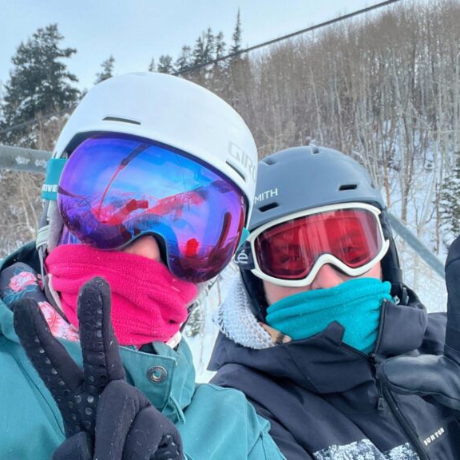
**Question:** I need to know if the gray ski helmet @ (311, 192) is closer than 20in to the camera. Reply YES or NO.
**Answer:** NO

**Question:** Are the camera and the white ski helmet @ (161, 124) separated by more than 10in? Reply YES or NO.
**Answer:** YES

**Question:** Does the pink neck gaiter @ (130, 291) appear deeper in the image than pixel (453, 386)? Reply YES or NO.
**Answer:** NO

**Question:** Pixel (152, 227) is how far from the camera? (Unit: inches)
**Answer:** 24.0in

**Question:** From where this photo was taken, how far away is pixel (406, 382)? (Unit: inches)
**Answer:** 24.4in

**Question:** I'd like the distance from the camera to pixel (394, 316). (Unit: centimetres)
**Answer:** 74.4cm

